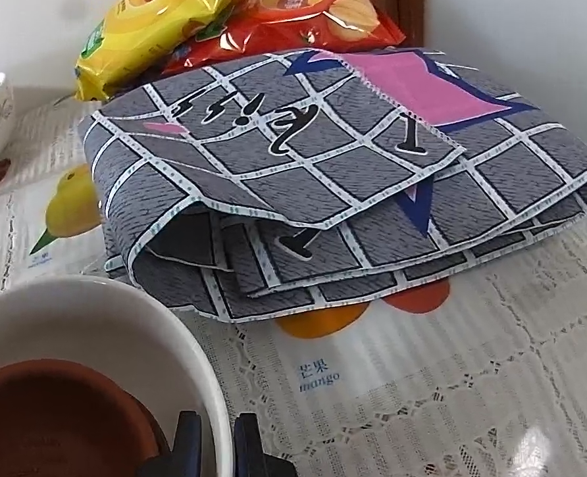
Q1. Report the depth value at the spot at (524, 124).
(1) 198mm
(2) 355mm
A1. 1

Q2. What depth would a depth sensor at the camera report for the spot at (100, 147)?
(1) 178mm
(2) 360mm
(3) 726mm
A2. 1

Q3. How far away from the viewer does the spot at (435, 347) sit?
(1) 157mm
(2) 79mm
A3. 1

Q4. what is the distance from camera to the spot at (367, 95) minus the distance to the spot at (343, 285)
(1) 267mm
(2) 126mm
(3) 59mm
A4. 3

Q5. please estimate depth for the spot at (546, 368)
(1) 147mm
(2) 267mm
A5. 1

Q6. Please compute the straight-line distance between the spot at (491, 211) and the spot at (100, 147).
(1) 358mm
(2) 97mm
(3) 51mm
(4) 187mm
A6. 4

